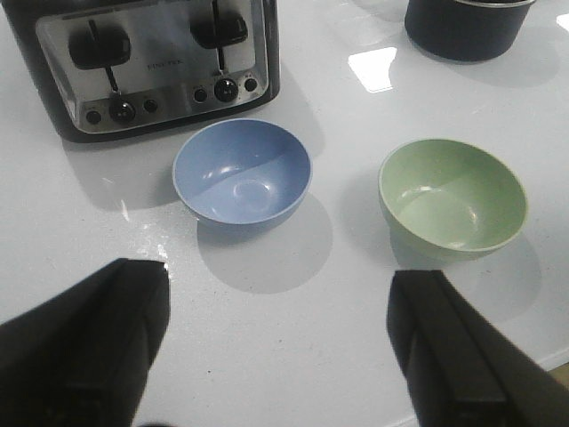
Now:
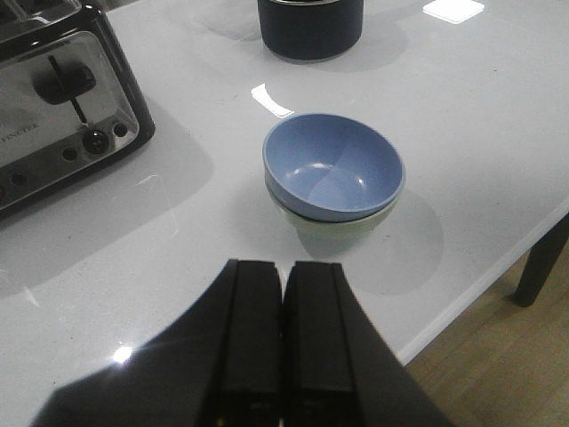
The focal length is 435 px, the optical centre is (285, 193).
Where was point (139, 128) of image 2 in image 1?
[267, 88]
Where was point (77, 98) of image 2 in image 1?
[224, 47]
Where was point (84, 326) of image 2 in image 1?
[179, 261]
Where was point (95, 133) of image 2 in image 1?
[228, 83]
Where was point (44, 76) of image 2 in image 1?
[202, 18]
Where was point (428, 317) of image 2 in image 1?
hidden
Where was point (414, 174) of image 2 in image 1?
[528, 216]
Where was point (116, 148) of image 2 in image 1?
[242, 101]
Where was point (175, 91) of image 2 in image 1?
[304, 54]
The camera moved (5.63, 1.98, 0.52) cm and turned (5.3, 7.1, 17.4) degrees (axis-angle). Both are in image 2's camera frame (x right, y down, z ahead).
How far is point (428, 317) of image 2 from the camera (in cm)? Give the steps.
Match in image 1: hidden, so can't triangulate
Depth ≈ 37.4 cm
